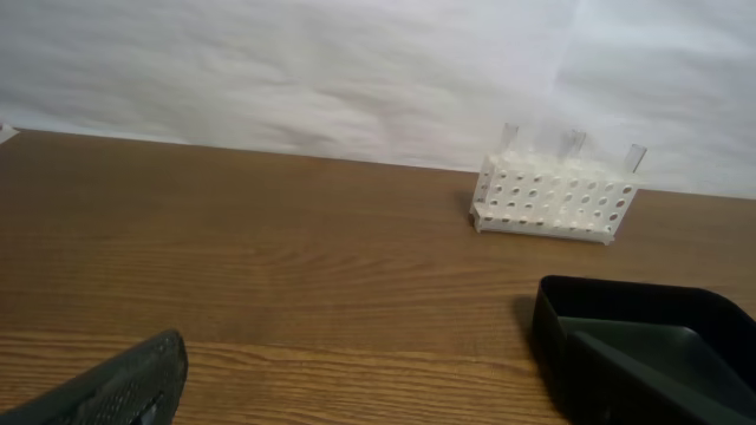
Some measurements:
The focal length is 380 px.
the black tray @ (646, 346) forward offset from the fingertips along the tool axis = 18.9 cm
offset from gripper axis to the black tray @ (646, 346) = right 24.3 cm, down 18.4 cm
